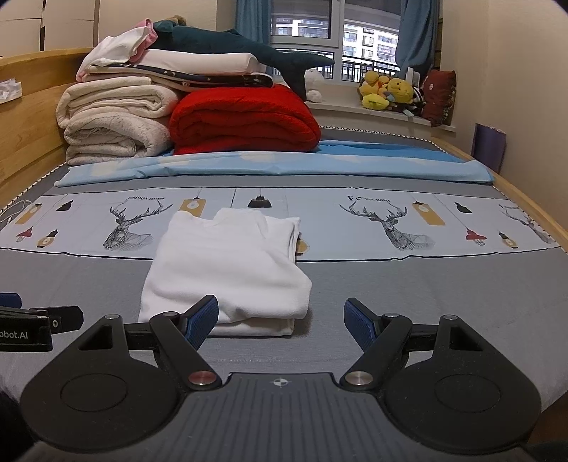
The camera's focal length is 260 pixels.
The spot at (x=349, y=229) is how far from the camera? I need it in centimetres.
56.5 centimetres
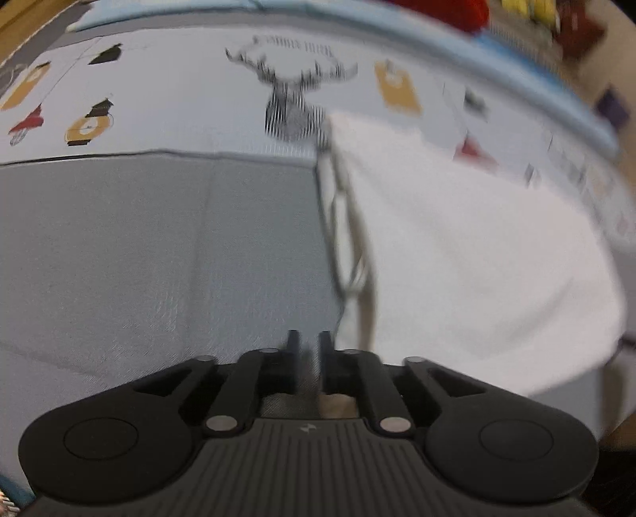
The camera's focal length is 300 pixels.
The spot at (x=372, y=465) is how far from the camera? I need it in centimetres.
4.8 centimetres
